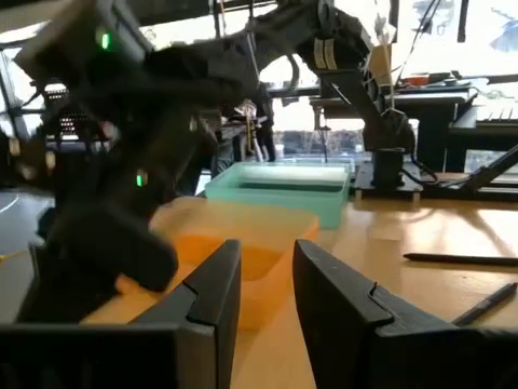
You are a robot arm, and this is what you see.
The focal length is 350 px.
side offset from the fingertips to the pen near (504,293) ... right 29 cm
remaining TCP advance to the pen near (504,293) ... 24 cm
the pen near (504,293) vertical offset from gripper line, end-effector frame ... down 18 cm
